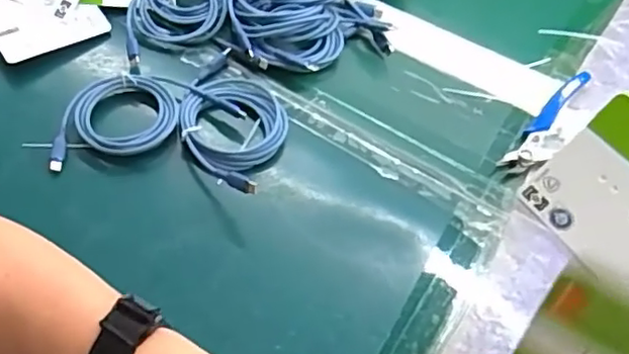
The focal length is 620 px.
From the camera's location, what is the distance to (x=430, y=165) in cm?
50.1

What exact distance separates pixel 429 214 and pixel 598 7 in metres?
0.321

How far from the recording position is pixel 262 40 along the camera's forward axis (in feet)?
1.730

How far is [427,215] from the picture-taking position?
478 mm

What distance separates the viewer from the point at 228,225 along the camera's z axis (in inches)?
17.30

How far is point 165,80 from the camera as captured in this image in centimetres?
50.0

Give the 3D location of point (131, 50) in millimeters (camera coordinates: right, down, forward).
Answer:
(-156, -109, 501)

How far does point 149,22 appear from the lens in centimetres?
53.7

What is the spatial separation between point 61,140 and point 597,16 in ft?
1.668

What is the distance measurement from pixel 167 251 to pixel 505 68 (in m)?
0.340

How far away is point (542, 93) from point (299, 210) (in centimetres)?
23.5

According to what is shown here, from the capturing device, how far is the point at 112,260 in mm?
407

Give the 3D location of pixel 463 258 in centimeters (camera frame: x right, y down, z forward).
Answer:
(9.6, 5.4, 46.3)

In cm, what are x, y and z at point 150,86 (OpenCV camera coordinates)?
(-13.6, -7.5, 48.9)

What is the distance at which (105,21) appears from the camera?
1.754ft

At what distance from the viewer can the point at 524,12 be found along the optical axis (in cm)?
64.1

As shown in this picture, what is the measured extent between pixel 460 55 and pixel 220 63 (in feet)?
0.693

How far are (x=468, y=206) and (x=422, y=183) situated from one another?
0.035 meters
